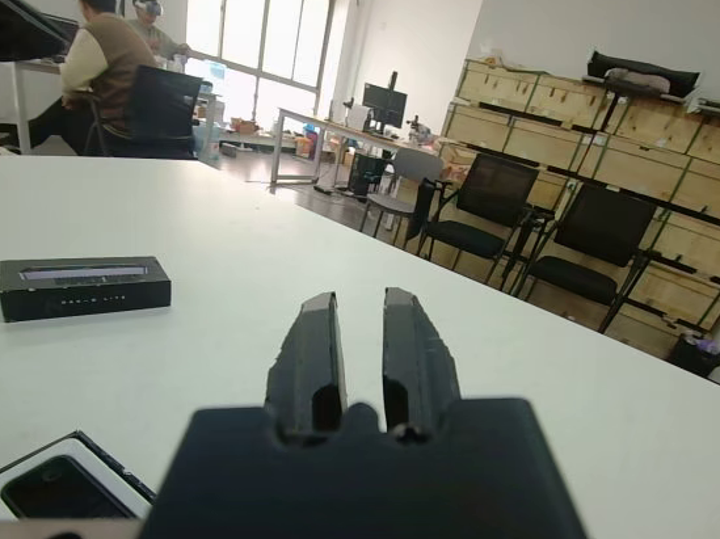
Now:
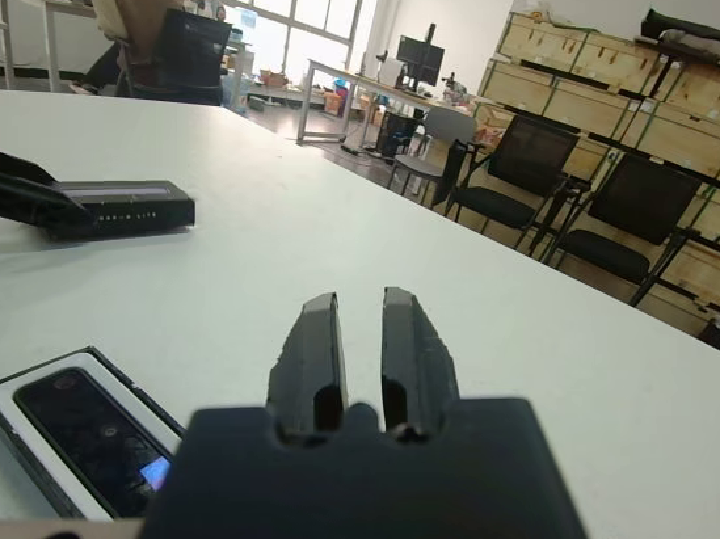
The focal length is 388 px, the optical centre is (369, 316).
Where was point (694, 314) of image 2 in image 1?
[664, 330]
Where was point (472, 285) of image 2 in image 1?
[453, 326]
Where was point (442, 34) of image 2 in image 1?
[404, 81]
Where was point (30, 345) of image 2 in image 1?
[13, 431]
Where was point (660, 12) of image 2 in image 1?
[603, 53]
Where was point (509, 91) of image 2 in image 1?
[470, 131]
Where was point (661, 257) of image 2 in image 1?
[627, 278]
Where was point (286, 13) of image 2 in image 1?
[254, 65]
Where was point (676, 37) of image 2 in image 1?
[620, 75]
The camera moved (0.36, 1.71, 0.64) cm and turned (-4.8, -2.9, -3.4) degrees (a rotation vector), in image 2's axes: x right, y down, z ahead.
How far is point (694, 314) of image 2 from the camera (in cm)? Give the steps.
Match in image 1: (664, 330)
Lens distortion: small
Corrected for the turn = (664, 330) rotated by (4.8, 2.9, 3.4) degrees = (695, 316)
Disparity in y = 316 - 314 = 2 px, too small to triangulate
Depth by eye ≈ 238.6 cm
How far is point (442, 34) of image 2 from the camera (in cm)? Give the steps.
Match in image 1: (404, 81)
Lens distortion: small
Corrected for the turn = (404, 81) rotated by (4.8, 2.9, 3.4) degrees = (442, 36)
Disparity in y = 36 - 34 = 2 px, too small to triangulate
Depth by eye ≈ 389.7 cm
